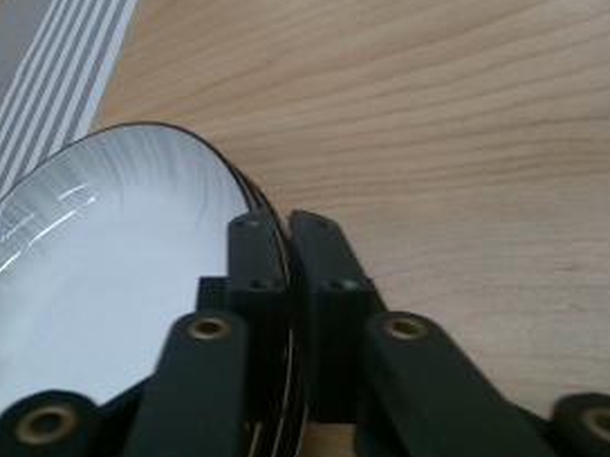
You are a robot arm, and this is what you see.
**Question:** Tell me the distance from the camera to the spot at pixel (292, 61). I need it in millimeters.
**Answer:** roughly 224 mm

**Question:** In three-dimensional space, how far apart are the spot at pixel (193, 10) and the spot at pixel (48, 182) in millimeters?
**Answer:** roughly 156 mm

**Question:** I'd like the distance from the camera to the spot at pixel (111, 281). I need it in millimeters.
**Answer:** roughly 193 mm

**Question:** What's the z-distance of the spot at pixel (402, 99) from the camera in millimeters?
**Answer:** roughly 184 mm

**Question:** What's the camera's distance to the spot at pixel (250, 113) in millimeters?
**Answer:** roughly 223 mm

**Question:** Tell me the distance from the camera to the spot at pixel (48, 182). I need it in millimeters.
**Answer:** roughly 197 mm

